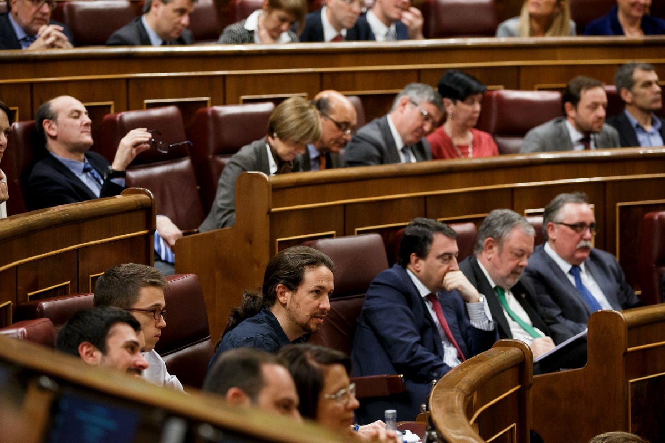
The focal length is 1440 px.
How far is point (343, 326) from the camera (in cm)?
496.9
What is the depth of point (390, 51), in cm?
647.6
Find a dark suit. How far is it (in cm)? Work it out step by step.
Pixel: (407, 341)
Endpoints: (382, 418), (421, 297)
Size in pixels = sqrt((421 - 382)^2 + (418 - 297)^2) = 127 px
Actual size: about 42.8 cm
Distance = focal length * actual size / size in pixels = 1440 * 42.8 / 127 = 485.3 cm
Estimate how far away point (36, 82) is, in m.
5.478
